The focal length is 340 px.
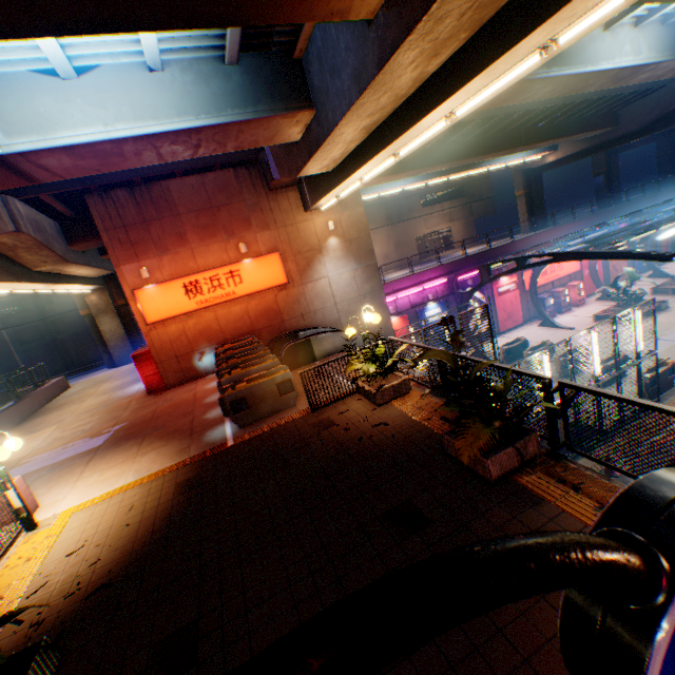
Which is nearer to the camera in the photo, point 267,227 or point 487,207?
point 267,227

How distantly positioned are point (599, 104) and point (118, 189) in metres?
34.2

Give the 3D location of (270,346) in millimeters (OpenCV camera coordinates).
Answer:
(-3336, 447, 16812)

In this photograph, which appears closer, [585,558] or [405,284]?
[585,558]

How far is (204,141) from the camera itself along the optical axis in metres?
9.17

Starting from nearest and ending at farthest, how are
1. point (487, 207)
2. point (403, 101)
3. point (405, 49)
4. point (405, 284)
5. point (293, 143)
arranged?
point (405, 49) → point (403, 101) → point (293, 143) → point (405, 284) → point (487, 207)

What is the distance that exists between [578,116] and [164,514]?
37.6 m

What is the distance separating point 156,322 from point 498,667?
15870mm

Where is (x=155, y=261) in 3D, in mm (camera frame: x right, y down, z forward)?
(-8086, -3398, 15000)

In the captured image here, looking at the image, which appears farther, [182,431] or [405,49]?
[182,431]

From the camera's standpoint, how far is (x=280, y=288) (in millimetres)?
17109

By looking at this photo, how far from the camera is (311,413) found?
9078 millimetres

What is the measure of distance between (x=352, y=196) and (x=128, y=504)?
16190 millimetres

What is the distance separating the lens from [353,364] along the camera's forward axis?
8820 mm

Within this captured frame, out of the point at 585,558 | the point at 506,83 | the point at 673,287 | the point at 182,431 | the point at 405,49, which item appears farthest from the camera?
the point at 673,287

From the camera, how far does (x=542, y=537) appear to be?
0.54 meters

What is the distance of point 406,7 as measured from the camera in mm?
5258

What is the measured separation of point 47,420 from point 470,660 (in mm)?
20313

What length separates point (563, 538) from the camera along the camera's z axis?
1.82 ft

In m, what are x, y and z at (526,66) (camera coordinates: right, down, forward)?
(3.38, -4.83, 6.02)

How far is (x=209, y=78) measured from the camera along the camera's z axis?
8.23 meters

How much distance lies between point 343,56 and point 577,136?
102 ft

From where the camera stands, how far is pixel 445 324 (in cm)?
488
